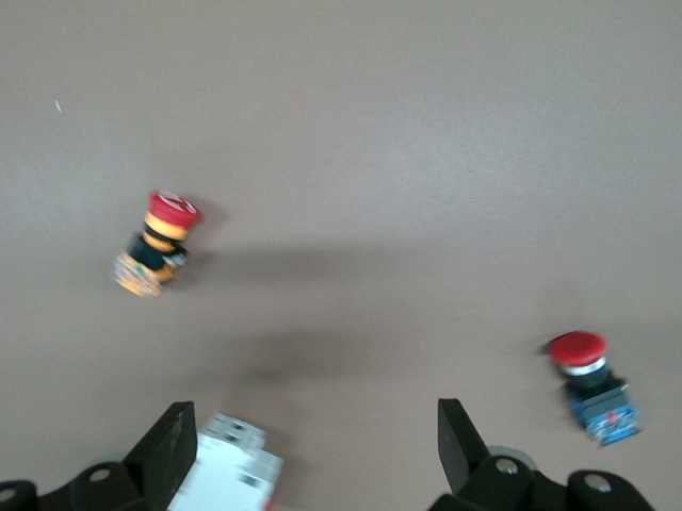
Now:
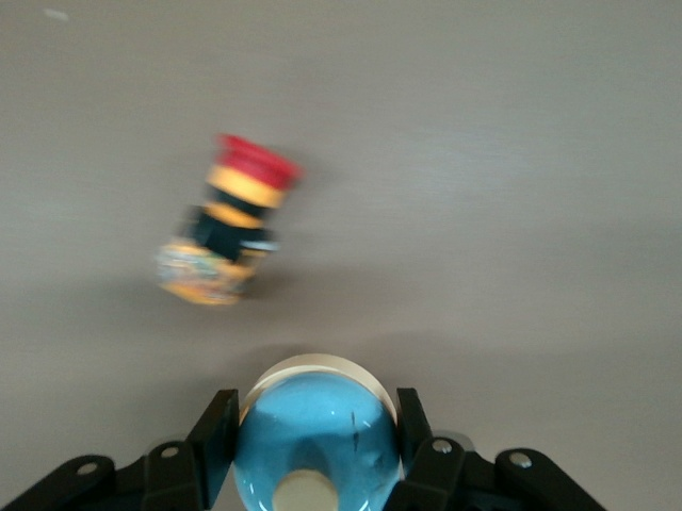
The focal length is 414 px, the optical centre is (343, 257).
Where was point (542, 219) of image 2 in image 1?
[360, 252]
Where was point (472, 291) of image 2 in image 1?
[313, 295]
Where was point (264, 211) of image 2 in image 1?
[177, 241]
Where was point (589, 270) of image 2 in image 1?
[390, 287]
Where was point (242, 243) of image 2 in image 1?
[163, 259]
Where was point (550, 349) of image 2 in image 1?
[363, 336]
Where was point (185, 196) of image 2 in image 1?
[134, 224]
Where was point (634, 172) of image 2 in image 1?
[422, 225]
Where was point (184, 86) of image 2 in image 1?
[135, 154]
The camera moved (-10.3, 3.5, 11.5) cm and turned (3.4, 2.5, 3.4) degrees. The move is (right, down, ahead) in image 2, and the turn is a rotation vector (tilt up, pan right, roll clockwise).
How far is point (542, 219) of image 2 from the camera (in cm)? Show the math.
Match in image 1: (360, 252)
Lens distortion: small
Corrected for the turn = (360, 252) rotated by (-3.4, -2.5, -3.4) degrees = (342, 276)
Shift in x = 342 - 542 = -200 px
Pixels from centre = 342 - 343 = -1 px
Depth = (focal length * move right - pixels from centre * move ahead) / shift = (414 * (-10.3) - (-1) * 11.5) / (-200) = (-4264.2 - (-11.5)) / (-200) = -4252.7 / (-200) = 21.3 cm
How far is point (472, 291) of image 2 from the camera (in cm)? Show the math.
Match in image 1: (313, 295)
Lens distortion: small
Corrected for the turn = (313, 295) rotated by (-3.4, -2.5, -3.4) degrees = (298, 322)
Shift in x = 298 - 472 = -174 px
Pixels from centre = 298 - 343 = -45 px
Depth = (focal length * move right - pixels from centre * move ahead) / shift = (414 * (-10.3) - (-45) * 11.5) / (-174) = (-4264.2 - (-517.5)) / (-174) = -3746.7 / (-174) = 21.5 cm
